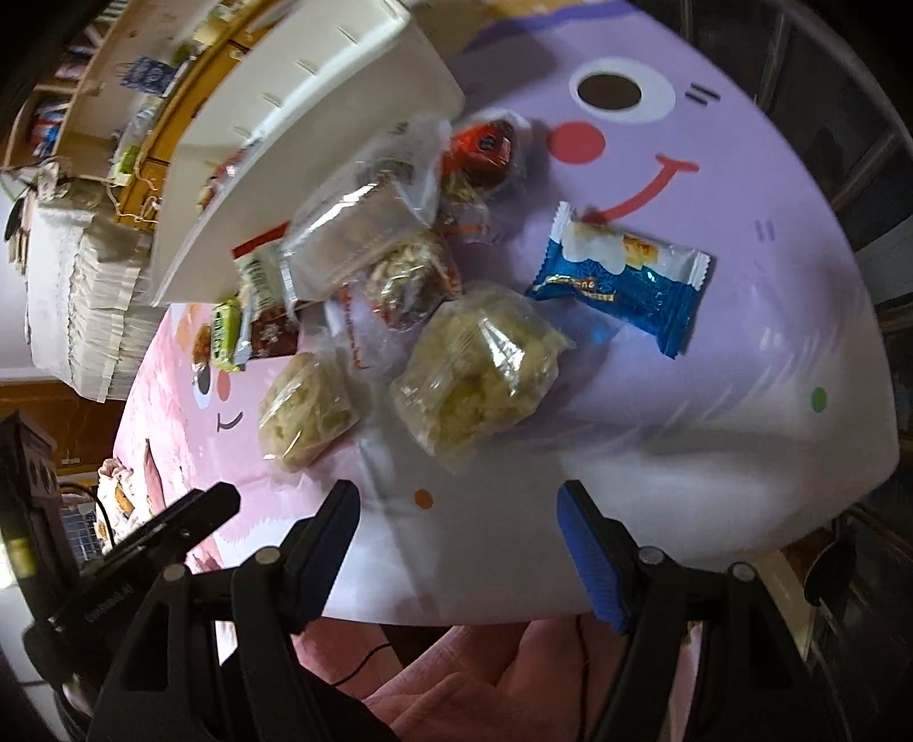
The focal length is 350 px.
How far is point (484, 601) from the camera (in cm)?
19.1
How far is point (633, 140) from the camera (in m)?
0.139
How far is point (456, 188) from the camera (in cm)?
15.1
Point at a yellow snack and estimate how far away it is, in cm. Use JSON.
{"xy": [483, 364], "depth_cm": 15.1}
